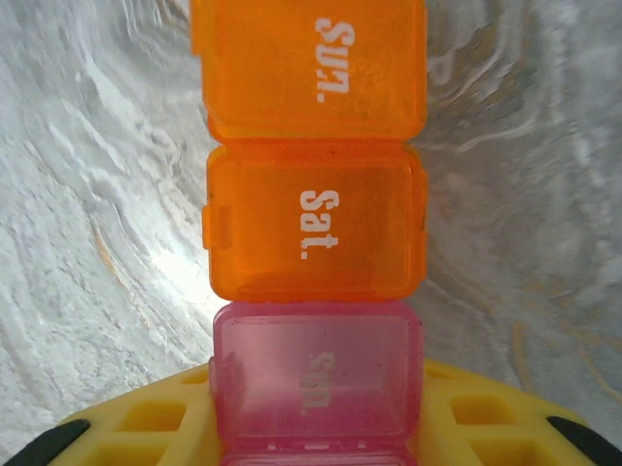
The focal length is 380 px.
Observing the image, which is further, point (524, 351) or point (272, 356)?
point (524, 351)

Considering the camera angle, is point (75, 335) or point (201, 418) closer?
point (201, 418)

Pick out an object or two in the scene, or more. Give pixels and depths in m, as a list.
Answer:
- pill box [316,233]: 0.068 m

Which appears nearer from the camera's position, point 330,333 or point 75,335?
point 330,333

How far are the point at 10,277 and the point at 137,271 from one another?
0.175ft

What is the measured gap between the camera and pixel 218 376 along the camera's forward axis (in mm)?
70

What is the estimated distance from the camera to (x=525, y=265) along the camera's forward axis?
101 mm

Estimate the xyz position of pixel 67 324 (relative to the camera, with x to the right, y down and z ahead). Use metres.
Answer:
(-0.087, 0.033, 0.134)

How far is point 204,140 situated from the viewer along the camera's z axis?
0.381 feet

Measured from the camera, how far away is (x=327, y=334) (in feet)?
0.226

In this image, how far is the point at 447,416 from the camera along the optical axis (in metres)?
0.063

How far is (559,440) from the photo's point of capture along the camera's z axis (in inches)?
2.21

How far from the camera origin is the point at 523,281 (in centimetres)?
10.1

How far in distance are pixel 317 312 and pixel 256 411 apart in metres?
0.022

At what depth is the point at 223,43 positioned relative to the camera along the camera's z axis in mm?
66

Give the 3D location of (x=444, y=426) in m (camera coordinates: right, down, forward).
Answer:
(0.021, 0.031, 0.060)

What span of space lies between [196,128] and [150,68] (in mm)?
25

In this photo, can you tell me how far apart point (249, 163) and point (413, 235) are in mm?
32
